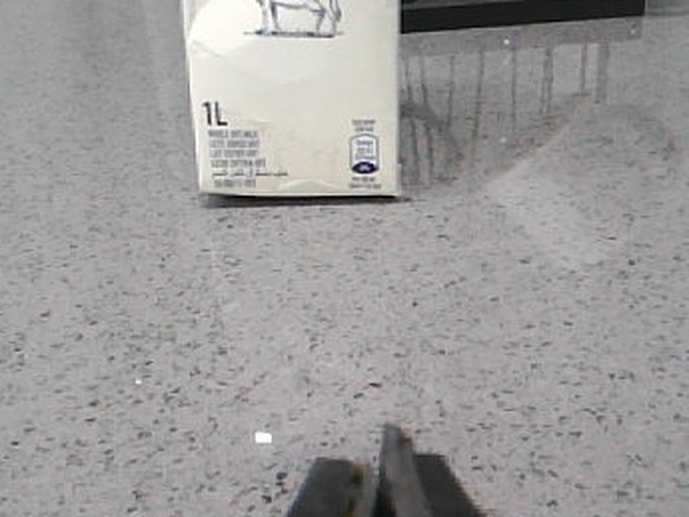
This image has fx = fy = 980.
### Judging from the image, how far is the milk seen at (290, 30) from point (624, 394)? Answer in centimeters.
16.6 cm

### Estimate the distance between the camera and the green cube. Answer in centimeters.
not visible

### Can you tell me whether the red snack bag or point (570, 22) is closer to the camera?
red snack bag not found

